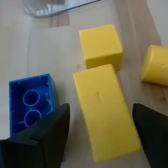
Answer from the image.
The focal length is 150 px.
What's the distance between the gripper's fingertips and the upturned blue block at <30, 101>? Answer in inches.
Answer: about 2.2 inches
What's the distance between the gripper's fingertips and the yellow cube at <99, 44>? Answer in inches.
Answer: about 2.1 inches
What's the distance between the gripper's fingertips and the long yellow block at <107, 112>? Answer in inches.
Answer: about 0.5 inches
